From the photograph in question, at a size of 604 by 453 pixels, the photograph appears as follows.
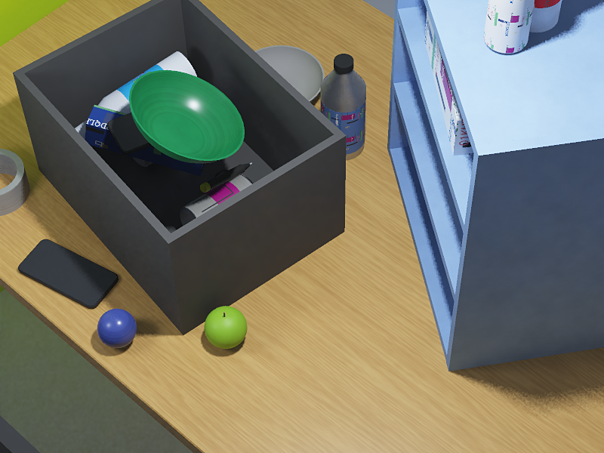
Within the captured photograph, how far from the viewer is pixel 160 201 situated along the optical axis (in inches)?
79.91

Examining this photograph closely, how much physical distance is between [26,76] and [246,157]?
0.377 meters

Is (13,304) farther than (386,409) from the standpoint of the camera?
Yes

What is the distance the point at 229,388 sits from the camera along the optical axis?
1.826 m

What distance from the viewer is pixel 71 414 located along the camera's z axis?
2.556m

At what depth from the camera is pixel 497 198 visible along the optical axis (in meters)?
1.538

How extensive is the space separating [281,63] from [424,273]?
0.486m

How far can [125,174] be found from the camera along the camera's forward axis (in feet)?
6.773

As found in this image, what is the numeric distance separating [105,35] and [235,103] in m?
0.231

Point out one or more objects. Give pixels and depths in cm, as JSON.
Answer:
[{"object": "marker", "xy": [223, 177], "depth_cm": 194.3}, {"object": "bowl", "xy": [186, 117], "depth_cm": 191.4}]

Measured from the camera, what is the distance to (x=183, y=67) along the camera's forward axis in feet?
6.620

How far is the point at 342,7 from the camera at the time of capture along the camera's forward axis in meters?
2.294

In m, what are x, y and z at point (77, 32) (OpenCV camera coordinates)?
(-0.389, -0.336, 2.266)

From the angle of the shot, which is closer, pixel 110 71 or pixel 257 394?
pixel 257 394

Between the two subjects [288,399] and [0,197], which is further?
[0,197]

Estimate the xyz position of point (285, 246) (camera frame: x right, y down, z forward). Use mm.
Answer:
(-24, 29, 1906)

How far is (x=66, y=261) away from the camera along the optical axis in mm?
1955

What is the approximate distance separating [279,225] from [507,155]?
46.9 cm
